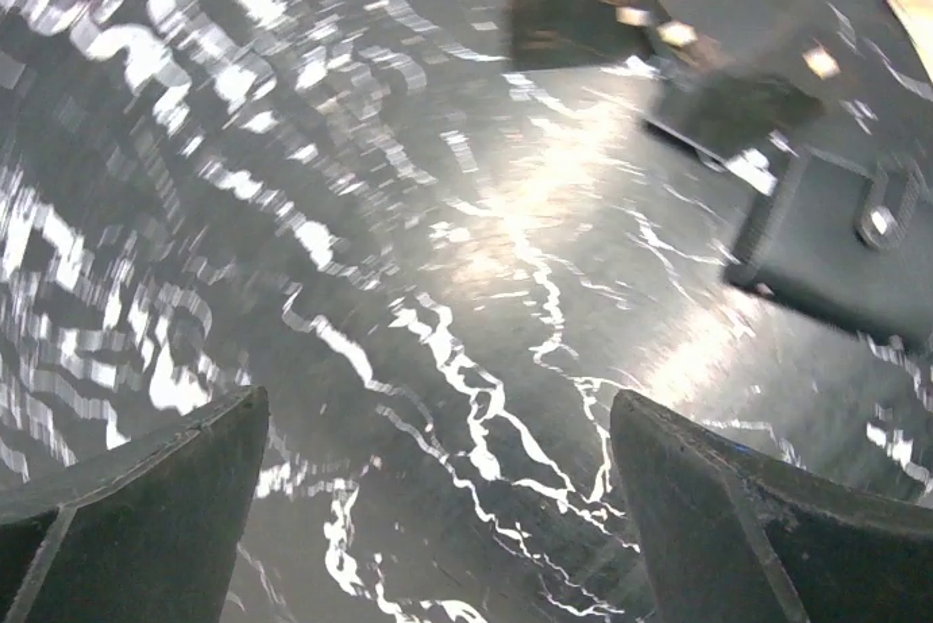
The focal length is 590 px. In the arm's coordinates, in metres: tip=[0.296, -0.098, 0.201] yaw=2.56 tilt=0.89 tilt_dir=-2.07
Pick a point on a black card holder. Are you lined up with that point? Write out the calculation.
Black card holder: pixel (858, 249)
Going straight down, the gripper lands at: (474, 363)
Error right in the picture ≈ 0.208 m
Error up in the picture ≈ 0.062 m
Picture right, in the arm's axes = (cos(yaw), sin(yaw)) = (cos(2.56), sin(2.56)) = (-0.836, 0.549)
Picture up, in the arm's axes = (-sin(yaw), cos(yaw)) = (-0.549, -0.836)
Move = error right * picture right + error up * picture up = 0.208 * (-0.836, 0.549) + 0.062 * (-0.549, -0.836) = (-0.208, 0.062) m
Target = tip + move = (0.296, -0.098) + (-0.208, 0.062) = (0.088, -0.036) m
Distance to move = sqrt((-0.208)^2 + 0.062^2) = 0.217 m
Lined up (within 0.02 m)? 0.217 >= 0.02, so no
